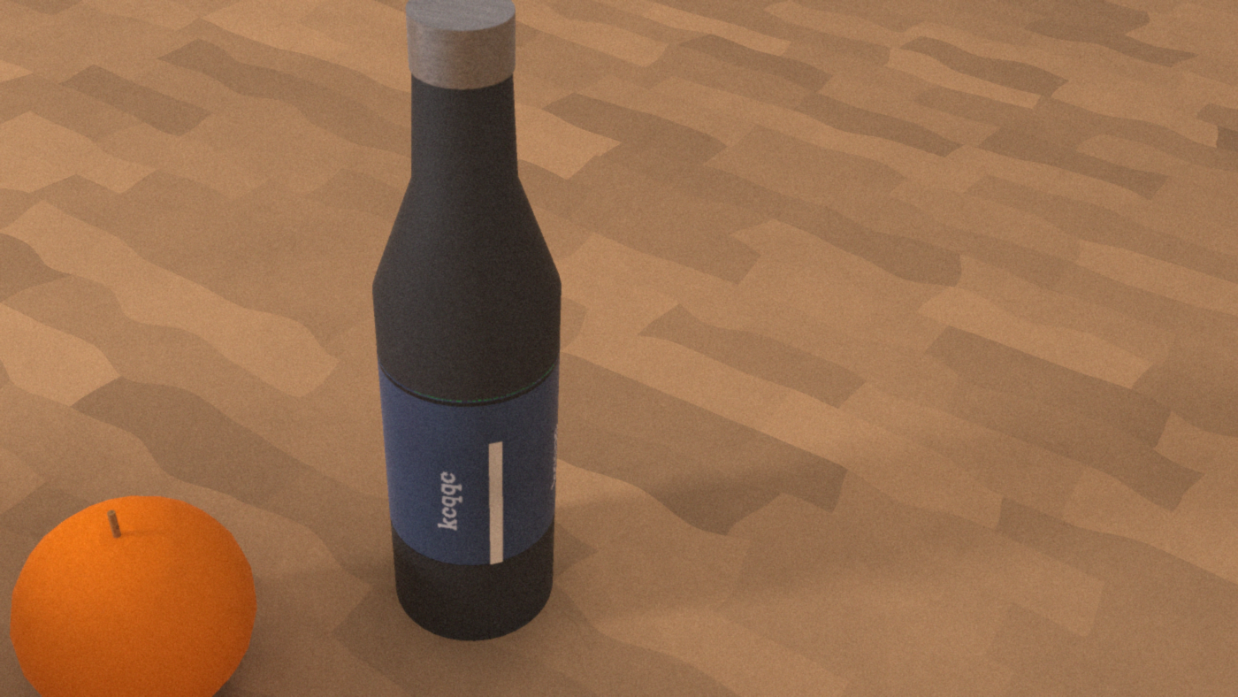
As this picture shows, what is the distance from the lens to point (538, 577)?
47.1 centimetres

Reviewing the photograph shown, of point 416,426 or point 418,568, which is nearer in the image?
point 416,426

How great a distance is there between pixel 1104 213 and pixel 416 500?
18.75 inches

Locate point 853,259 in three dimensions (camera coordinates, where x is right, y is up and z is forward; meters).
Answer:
(0.125, 0.047, 0.686)

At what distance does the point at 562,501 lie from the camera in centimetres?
53.2

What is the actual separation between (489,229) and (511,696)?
17.4 centimetres

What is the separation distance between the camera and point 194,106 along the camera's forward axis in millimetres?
781

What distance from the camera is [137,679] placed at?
1.307ft

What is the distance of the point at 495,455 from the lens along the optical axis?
419 mm

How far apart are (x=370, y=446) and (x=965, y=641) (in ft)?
0.84

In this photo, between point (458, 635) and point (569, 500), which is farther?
point (569, 500)

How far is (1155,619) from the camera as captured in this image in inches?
19.60

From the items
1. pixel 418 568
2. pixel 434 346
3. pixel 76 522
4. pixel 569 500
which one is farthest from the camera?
pixel 569 500

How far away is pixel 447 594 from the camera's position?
458 mm

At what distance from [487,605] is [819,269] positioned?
29.5cm

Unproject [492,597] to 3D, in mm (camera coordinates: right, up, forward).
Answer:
(-45, -89, 460)

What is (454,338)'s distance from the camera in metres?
0.39
